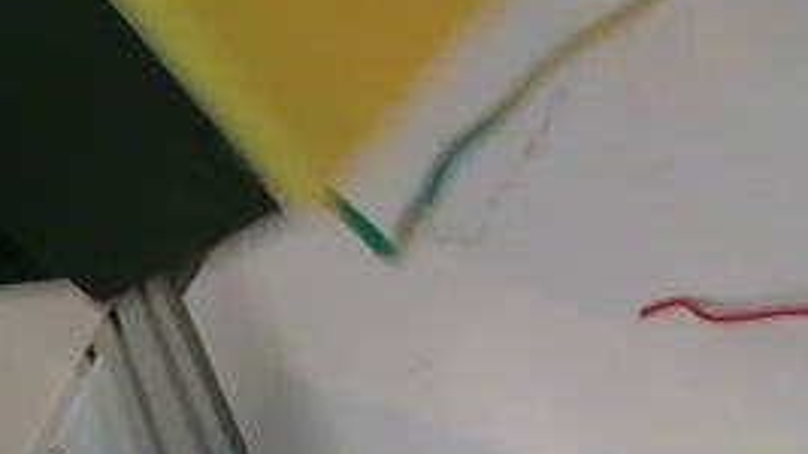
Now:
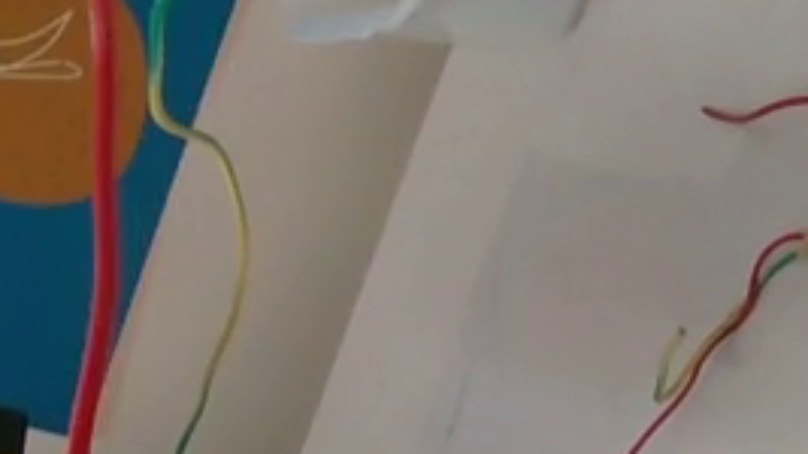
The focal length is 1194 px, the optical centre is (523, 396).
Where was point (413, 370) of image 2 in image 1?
[477, 40]
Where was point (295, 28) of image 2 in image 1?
out of view
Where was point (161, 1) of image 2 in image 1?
out of view
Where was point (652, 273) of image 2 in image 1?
out of view
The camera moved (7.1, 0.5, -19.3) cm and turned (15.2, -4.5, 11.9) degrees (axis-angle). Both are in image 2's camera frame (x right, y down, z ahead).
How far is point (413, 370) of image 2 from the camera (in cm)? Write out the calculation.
Match in image 1: (477, 40)
Lens distortion: small
Corrected for the turn = (477, 40) rotated by (-15.2, 4.5, -11.9) degrees = (533, 372)
Disparity in x = 533 - 413 = 120 px
Pixels from centre = 533 - 523 = 10 px
Depth = (focal length * move right - pixels from centre * move ahead) / disparity = (1194 * 7.1 - 10 * (-19.3)) / 120 = (8477.4 - (-193)) / 120 = 8670.4 / 120 = 72.3 cm
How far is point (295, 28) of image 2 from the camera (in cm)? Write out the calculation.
Match in image 1: out of view, so can't triangulate
Depth ≈ 74.3 cm
